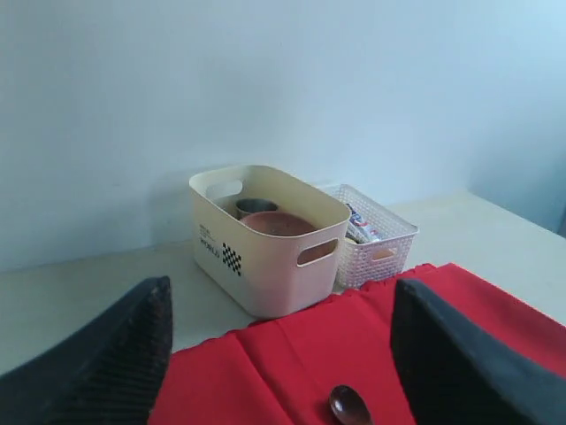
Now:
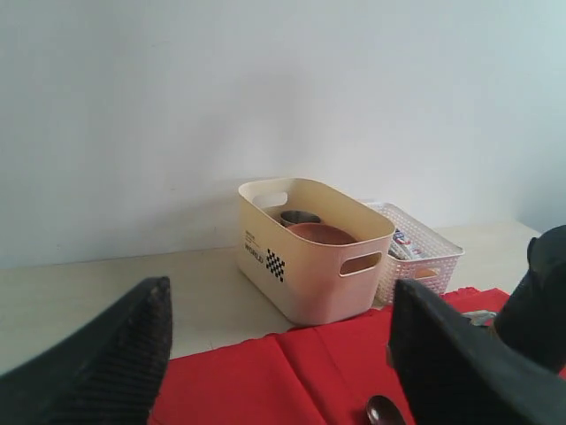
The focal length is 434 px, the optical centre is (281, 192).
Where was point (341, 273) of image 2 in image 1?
[299, 263]
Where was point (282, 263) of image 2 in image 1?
[238, 257]
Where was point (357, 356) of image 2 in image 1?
[319, 345]
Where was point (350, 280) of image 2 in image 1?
[308, 269]
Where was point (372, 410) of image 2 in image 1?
[336, 401]
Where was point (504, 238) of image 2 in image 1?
[457, 210]
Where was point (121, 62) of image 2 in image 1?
[47, 51]
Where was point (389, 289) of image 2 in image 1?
[348, 273]
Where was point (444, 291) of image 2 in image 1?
[401, 270]
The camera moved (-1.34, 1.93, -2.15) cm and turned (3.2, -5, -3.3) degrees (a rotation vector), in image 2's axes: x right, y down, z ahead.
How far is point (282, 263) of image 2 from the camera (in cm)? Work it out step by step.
Match in image 1: (238, 257)
Lens distortion: small
Without the rotation = (238, 257) rotated by (-3.2, 5, 3.3) degrees = (271, 280)
Disparity in y = 280 - 263 = 17 px
Pixels from centre = 280 - 192 = 88 px
Depth = (focal length * move down - pixels from centre * move ahead) / disparity = (434 * 1.93 - 88 * (-2.15)) / 17 = (837.62 - (-189.2)) / 17 = 1026.82 / 17 = 60.4 cm
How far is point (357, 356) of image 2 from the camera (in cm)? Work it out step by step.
Match in image 1: (319, 345)
Lens distortion: small
Without the rotation = (319, 345) rotated by (-3.2, 5, 3.3) degrees = (349, 378)
Disparity in y = 378 - 356 = 22 px
Pixels from centre = 378 - 192 = 186 px
Depth = (focal length * move down - pixels from centre * move ahead) / disparity = (434 * 1.93 - 186 * (-2.15)) / 22 = (837.62 - (-399.9)) / 22 = 1237.52 / 22 = 56.3 cm
